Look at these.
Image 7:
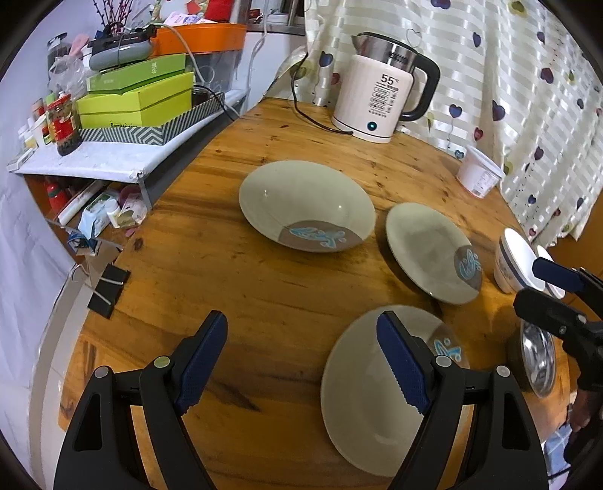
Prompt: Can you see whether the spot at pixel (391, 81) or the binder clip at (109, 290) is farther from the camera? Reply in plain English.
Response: It's the spot at pixel (391, 81).

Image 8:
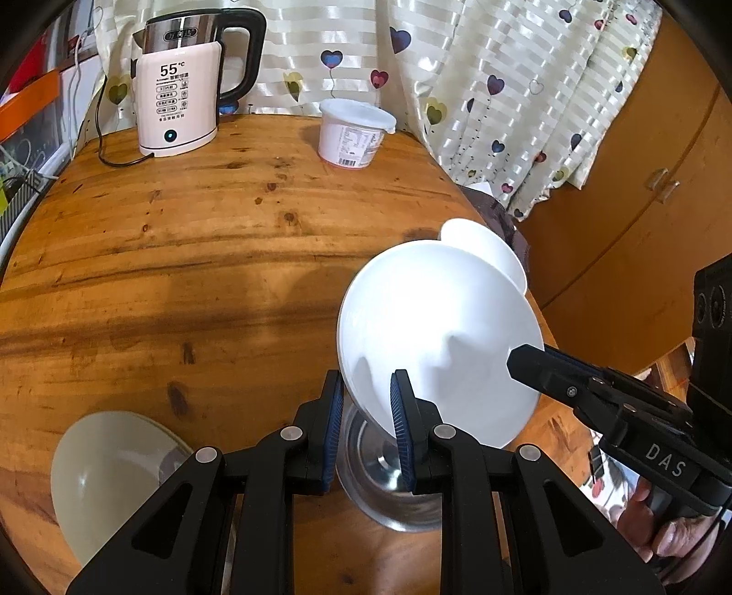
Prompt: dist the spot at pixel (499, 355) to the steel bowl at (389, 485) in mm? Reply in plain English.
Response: Approximately 123 millimeters.

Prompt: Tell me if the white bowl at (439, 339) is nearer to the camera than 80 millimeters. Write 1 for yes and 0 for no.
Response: 0

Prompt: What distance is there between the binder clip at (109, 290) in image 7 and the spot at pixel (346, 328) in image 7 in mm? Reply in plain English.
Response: They're about 214 millimeters apart.

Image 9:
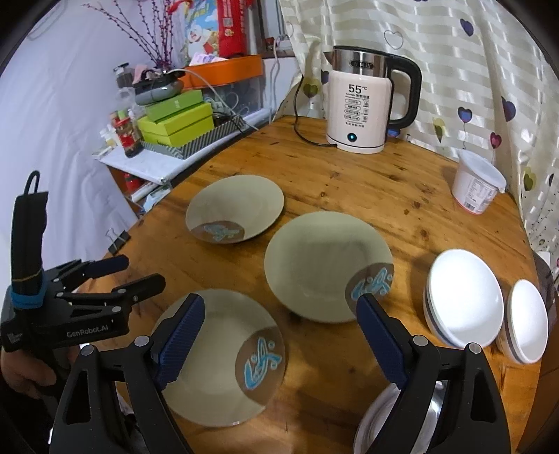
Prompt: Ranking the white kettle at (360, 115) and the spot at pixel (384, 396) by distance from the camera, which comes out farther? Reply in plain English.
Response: Probably the white kettle at (360, 115).

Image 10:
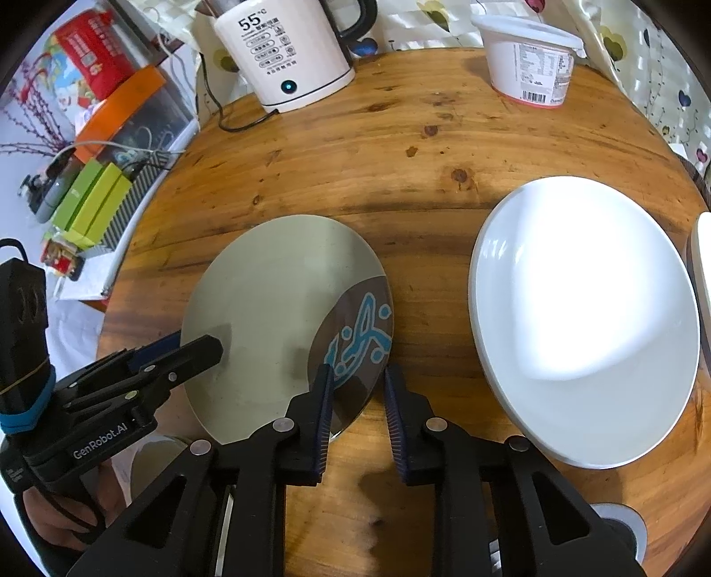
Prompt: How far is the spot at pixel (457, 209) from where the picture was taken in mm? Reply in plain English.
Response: The depth is 160 millimeters.

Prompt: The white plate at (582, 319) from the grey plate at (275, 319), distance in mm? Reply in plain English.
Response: Just about 158 millimeters.

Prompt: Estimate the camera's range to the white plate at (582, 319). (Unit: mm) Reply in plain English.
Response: It's roughly 84 millimeters from the lens.

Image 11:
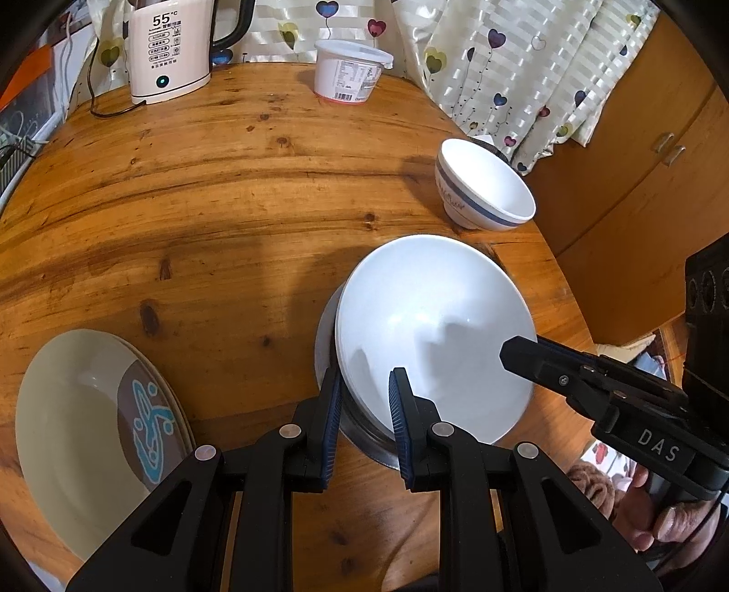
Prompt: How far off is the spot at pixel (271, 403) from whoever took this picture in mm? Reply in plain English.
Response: Its depth is about 153 millimeters.

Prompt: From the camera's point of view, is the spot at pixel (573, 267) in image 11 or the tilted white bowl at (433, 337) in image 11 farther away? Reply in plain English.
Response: I'd go with the spot at pixel (573, 267) in image 11.

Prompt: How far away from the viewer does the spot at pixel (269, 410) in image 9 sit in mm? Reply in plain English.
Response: Approximately 153 millimeters.

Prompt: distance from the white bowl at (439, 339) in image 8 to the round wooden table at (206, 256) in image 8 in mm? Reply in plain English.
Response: Looks like 225 millimeters.

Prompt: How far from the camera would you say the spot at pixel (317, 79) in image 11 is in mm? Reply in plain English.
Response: Its depth is about 310 millimeters.

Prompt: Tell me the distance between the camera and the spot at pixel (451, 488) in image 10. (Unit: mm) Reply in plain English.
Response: 49 millimeters from the camera.

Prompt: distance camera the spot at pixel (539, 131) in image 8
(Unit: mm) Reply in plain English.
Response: Roughly 616 millimeters.

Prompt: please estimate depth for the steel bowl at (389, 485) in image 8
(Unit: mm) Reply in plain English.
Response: 177 millimeters or so.

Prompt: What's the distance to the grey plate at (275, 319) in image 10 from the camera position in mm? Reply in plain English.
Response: The grey plate at (275, 319) in image 10 sits about 156 millimeters away.

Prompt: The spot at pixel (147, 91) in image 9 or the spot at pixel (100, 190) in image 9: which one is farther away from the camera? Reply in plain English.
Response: The spot at pixel (100, 190) in image 9 is further away.

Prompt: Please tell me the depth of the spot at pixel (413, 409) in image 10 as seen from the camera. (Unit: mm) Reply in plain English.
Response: About 85 millimeters from the camera.

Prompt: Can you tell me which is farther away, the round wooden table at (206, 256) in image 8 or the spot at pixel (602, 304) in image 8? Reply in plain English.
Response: That would be the spot at pixel (602, 304) in image 8.

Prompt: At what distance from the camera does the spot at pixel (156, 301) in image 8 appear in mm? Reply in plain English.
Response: Close to 201 millimeters.

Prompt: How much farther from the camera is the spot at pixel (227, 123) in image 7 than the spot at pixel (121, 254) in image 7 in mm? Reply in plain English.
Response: Depth difference is 340 millimeters.

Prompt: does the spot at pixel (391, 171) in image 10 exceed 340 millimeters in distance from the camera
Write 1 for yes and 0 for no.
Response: 0

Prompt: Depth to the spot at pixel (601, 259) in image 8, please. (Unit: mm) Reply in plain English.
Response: That's 671 millimeters.

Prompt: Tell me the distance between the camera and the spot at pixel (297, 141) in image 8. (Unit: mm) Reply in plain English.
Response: The camera is 411 millimeters from the spot at pixel (297, 141) in image 8.

